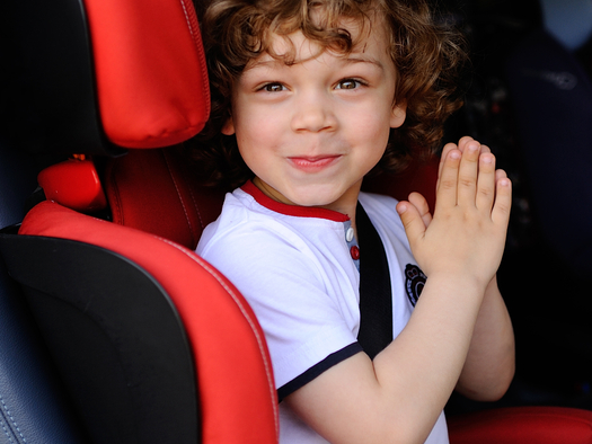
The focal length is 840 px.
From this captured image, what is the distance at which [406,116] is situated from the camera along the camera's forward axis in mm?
1195

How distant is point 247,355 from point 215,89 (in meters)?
0.39

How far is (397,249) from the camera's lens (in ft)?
3.76

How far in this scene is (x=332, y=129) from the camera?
0.97 meters

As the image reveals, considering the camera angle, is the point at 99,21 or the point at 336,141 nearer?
the point at 99,21

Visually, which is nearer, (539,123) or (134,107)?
(134,107)

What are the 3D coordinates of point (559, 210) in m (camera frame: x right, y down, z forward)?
(0.59, -0.03, 1.88)

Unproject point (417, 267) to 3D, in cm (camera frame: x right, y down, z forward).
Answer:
(17, 6, 115)

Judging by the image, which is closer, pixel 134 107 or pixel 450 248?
pixel 134 107

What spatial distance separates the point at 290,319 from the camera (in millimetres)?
903

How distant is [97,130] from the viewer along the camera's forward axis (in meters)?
0.82

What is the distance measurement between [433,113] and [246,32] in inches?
13.1

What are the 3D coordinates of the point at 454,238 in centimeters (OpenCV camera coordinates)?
(19, 2, 100)

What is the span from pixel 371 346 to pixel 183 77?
1.28 ft

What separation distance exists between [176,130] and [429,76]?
1.37ft

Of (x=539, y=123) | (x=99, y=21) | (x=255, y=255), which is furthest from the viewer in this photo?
(x=539, y=123)

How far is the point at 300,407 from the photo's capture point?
0.90 metres

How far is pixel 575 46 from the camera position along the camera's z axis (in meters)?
2.06

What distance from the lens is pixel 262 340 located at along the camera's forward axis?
0.79 m

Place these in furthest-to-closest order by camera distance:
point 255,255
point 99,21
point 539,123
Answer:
point 539,123, point 255,255, point 99,21

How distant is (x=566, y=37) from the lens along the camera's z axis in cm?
206

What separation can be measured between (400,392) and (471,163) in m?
0.30

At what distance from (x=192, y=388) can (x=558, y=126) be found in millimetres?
1358
